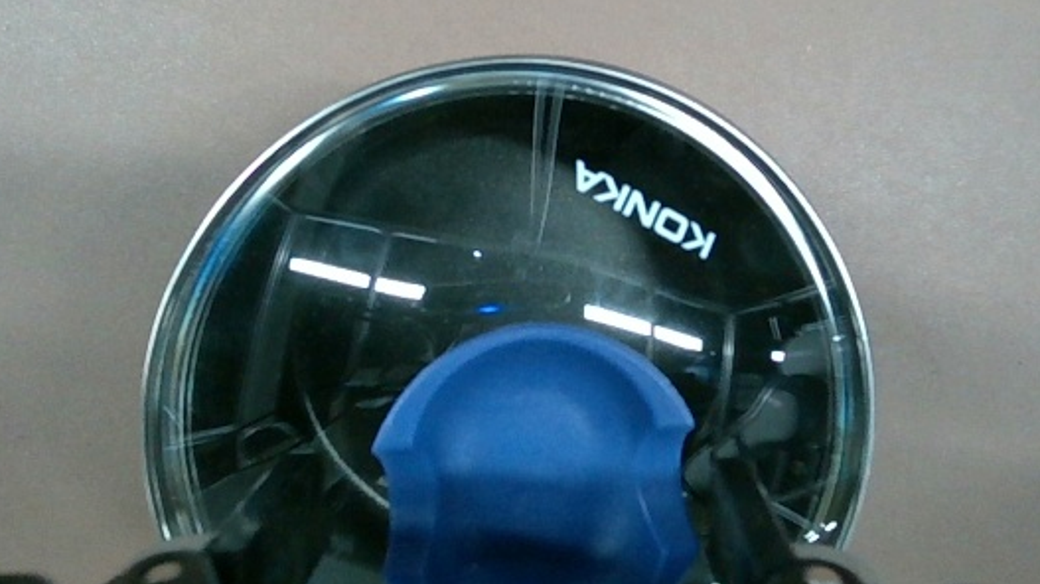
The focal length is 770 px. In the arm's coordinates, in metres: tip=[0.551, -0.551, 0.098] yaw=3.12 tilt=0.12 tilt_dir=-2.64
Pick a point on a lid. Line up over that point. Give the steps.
Lid: at (520, 253)
Spot straight below the gripper: (516, 510)
Error right in the picture ≈ 0.003 m
Error up in the picture ≈ 0.053 m
Picture right, in the arm's axes = (cos(yaw), sin(yaw)) = (cos(3.12), sin(3.12)) = (-1.000, 0.022)
Picture up, in the arm's axes = (-sin(yaw), cos(yaw)) = (-0.022, -1.000)
Move = error right × picture right + error up × picture up = 0.003 × (-1.000, 0.022) + 0.053 × (-0.022, -1.000) = (-0.004, -0.053) m
Target = tip + move = (0.551, -0.551) + (-0.004, -0.053) = (0.547, -0.604) m
Length of the move = √((-0.004)² + (-0.053)²) = 0.053 m
Already lined up (within 0.02 m)? 0.053 ≥ 0.02, so no
